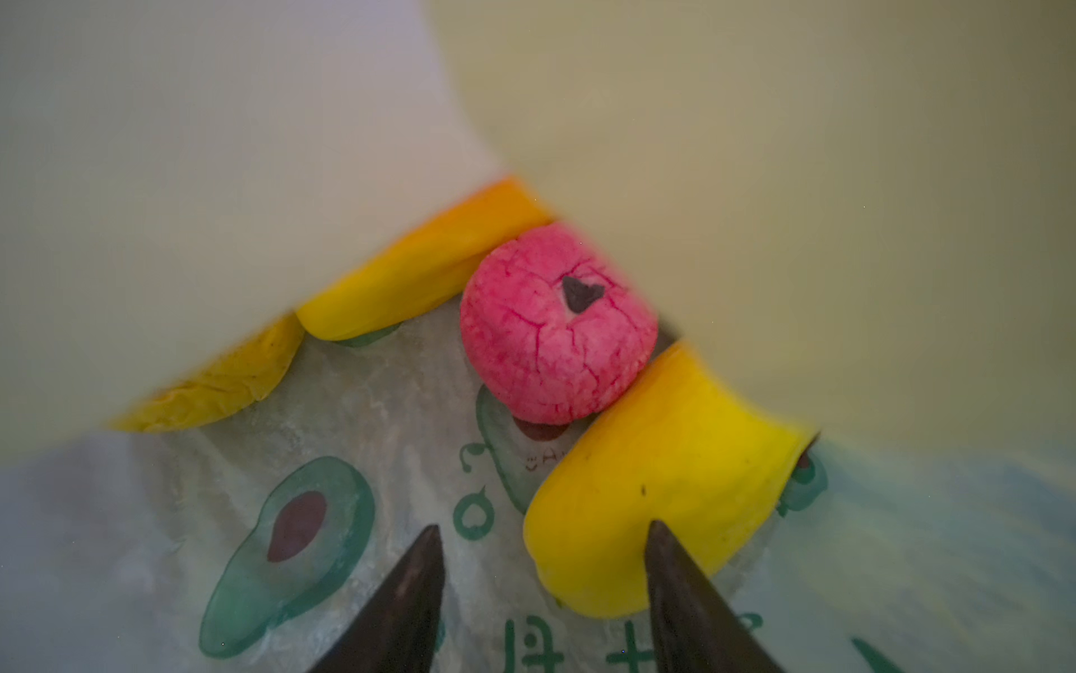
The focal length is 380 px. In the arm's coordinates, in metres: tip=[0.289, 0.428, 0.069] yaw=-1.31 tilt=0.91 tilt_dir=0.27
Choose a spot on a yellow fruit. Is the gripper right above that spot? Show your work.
Yellow fruit: at (657, 466)
Spot straight below the gripper: (537, 539)
Error right in the picture ≈ 0.034 m
Error up in the picture ≈ 0.018 m
Picture right, in the arm's axes = (cos(yaw), sin(yaw)) = (cos(-1.31), sin(-1.31)) = (0.258, -0.966)
Picture up, in the arm's axes = (-sin(yaw), cos(yaw)) = (0.966, 0.258)
Move = error right × picture right + error up × picture up = 0.034 × (0.258, -0.966) + 0.018 × (0.966, 0.258) = (0.026, -0.028) m
Goal = tip + move = (0.289, 0.428) + (0.026, -0.028) = (0.315, 0.400) m
Distance to move = √(0.026² + (-0.028)²) = 0.038 m
Lined up (within 0.02 m)? 0.038 ≥ 0.02, so no
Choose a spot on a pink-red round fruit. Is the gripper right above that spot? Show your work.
Pink-red round fruit: at (556, 326)
Spot straight below the gripper: (537, 539)
Error right in the picture ≈ 0.006 m
Error up in the picture ≈ 0.055 m
Picture right, in the arm's axes = (cos(yaw), sin(yaw)) = (cos(-1.31), sin(-1.31)) = (0.258, -0.966)
Picture up, in the arm's axes = (-sin(yaw), cos(yaw)) = (0.966, 0.258)
Move = error right × picture right + error up × picture up = 0.006 × (0.258, -0.966) + 0.055 × (0.966, 0.258) = (0.055, 0.008) m
Goal = tip + move = (0.289, 0.428) + (0.055, 0.008) = (0.344, 0.436) m
Distance to move = √(0.055² + 0.008²) = 0.056 m
Lined up (within 0.02 m)? 0.056 ≥ 0.02, so no
